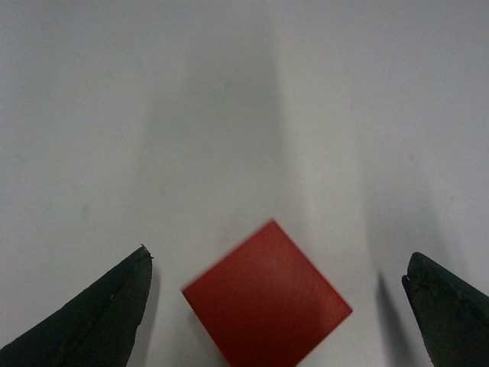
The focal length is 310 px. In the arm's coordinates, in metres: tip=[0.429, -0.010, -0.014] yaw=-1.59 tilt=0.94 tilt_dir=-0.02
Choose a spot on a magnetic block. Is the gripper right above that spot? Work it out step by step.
Magnetic block: pixel (267, 302)
Where the gripper would land: (279, 261)
Error right in the image ≈ -0.005 m
Error up in the image ≈ -0.014 m
Image right, in the arm's axes = (cos(yaw), sin(yaw)) = (cos(-1.59), sin(-1.59)) = (-0.019, -1.000)
Image up, in the arm's axes = (-sin(yaw), cos(yaw)) = (1.000, -0.019)
Move = error right * image right + error up * image up = -0.005 * (-0.019, -1.000) + (-0.014) * (1.000, -0.019) = (-0.014, 0.005) m
New position = tip + move = (0.429, -0.010) + (-0.014, 0.005) = (0.415, -0.005) m
Distance to move = sqrt((-0.014)^2 + 0.005^2) = 0.015 m
Lined up (within 0.02 m)? 0.015 < 0.02, so yes
